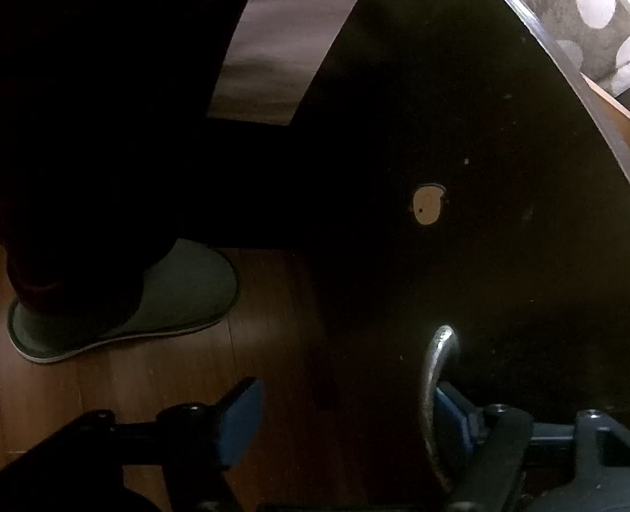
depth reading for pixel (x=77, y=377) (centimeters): 35.5
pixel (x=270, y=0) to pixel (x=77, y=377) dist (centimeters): 36.2
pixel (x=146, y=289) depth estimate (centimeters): 35.6
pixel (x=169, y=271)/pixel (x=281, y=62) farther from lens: pixel (x=169, y=271)
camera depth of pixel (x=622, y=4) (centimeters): 29.7
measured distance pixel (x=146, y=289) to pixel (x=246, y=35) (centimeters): 22.6
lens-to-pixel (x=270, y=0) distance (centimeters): 23.8
